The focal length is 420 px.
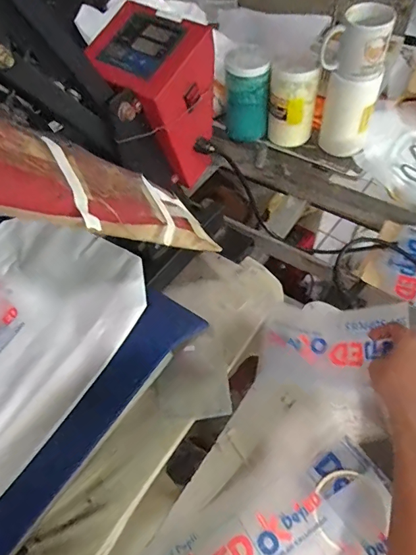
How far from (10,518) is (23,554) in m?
0.120

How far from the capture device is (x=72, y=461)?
1.516ft

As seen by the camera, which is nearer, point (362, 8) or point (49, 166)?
point (49, 166)

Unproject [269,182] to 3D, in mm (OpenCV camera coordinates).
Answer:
(130, -199, 894)

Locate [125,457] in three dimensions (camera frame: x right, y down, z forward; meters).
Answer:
(-0.111, 0.242, 0.572)

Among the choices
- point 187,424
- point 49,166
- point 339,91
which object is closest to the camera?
point 49,166

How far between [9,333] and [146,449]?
238 millimetres

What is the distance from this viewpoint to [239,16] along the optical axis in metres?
1.120

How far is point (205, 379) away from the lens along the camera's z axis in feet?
2.074

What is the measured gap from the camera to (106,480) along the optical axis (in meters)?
0.559

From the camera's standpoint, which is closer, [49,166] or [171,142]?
[49,166]

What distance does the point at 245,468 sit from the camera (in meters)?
0.559

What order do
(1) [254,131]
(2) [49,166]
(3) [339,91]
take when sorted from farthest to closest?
1. (1) [254,131]
2. (3) [339,91]
3. (2) [49,166]

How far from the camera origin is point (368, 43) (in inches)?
27.51

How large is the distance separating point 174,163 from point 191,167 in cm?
3.3

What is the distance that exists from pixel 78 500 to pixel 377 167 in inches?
30.42

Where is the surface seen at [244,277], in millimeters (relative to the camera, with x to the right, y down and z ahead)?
(62, -1, 720)

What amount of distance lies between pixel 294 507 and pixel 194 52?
1.821ft

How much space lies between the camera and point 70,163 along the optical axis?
288 mm

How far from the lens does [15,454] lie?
45.9cm

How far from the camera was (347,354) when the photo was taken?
601 millimetres

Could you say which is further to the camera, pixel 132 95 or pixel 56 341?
pixel 56 341

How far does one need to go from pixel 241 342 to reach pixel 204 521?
0.828 ft
